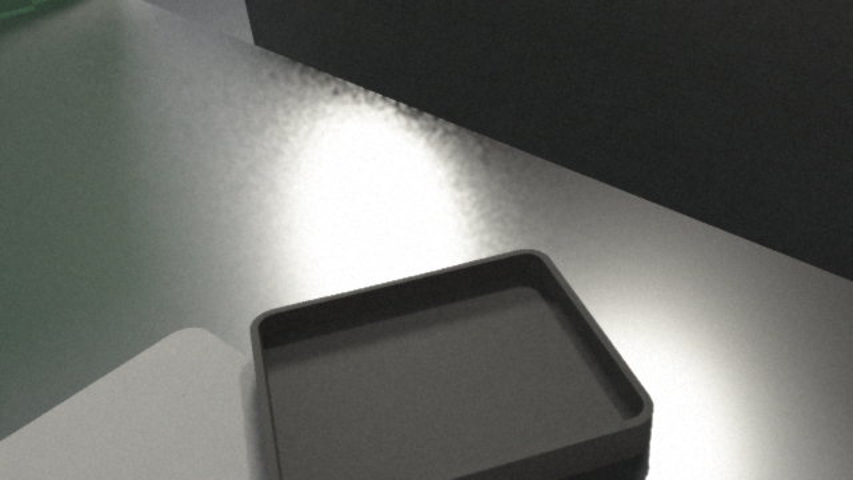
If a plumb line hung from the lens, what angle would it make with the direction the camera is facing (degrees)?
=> 56
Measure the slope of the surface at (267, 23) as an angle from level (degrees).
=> 90
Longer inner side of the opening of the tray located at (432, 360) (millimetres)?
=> 138
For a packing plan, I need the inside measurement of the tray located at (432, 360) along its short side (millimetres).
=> 115
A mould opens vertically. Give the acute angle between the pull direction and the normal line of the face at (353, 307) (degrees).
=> 90
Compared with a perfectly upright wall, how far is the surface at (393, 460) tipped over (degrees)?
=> 90
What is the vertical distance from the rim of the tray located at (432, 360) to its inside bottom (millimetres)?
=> 13
